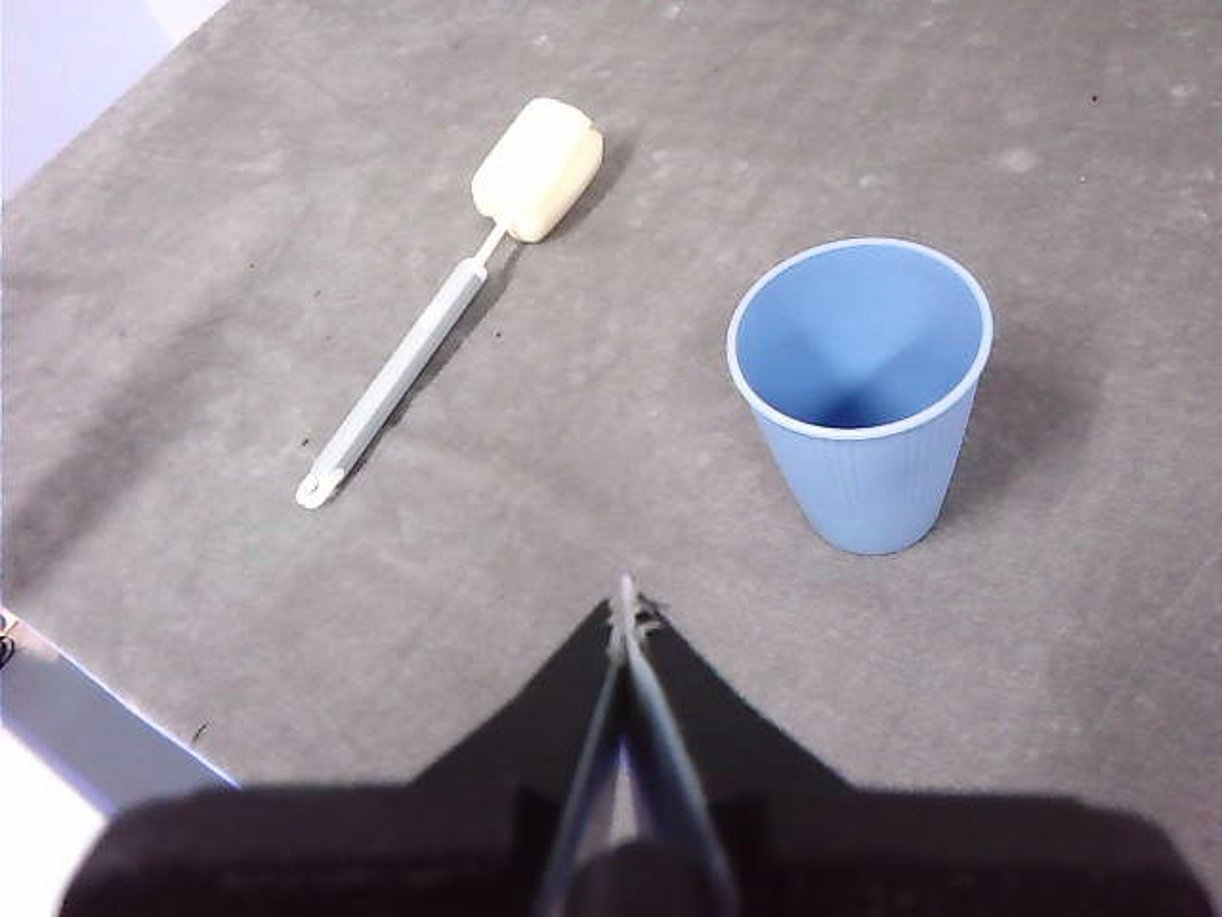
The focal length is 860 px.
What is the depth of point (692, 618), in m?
0.359
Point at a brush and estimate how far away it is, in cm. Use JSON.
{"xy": [430, 325], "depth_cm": 48.7}
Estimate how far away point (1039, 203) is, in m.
0.424
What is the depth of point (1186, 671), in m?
0.297
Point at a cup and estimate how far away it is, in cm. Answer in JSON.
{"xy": [863, 383], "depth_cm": 34.2}
